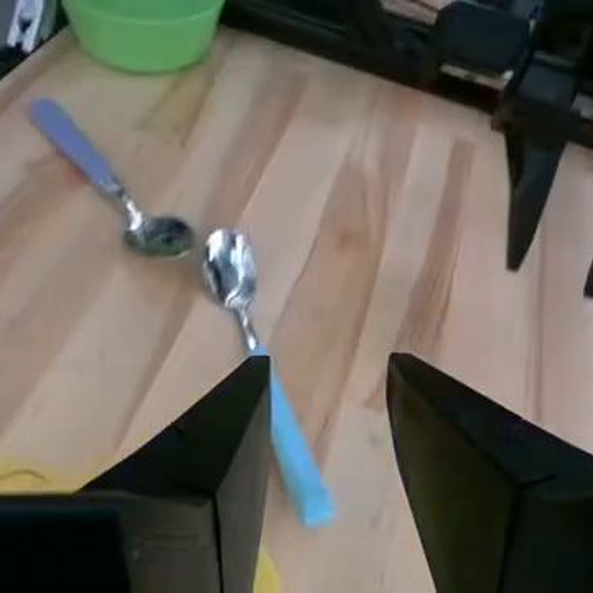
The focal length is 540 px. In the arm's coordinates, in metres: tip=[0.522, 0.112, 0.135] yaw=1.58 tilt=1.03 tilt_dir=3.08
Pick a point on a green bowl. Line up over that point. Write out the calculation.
Green bowl: at (145, 35)
Spot straight below the gripper: (274, 549)
Gap right in the image ≈ -0.098 m
Gap up in the image ≈ 0.299 m
Image right, in the arm's axes = (cos(yaw), sin(yaw)) = (cos(1.58), sin(1.58)) = (-0.009, 1.000)
Image up, in the arm's axes = (-sin(yaw), cos(yaw)) = (-1.000, -0.009)
Move = gap right · image right + gap up · image up = -0.098 · (-0.009, 1.000) + 0.299 · (-1.000, -0.009) = (-0.298, -0.101) m
Target = tip + move = (0.522, 0.112) + (-0.298, -0.101) = (0.224, 0.011) m
Length of the move = √((-0.298)² + (-0.101)²) = 0.315 m
Lined up to begin with (within 0.02 m)? 0.315 ≥ 0.02, so no
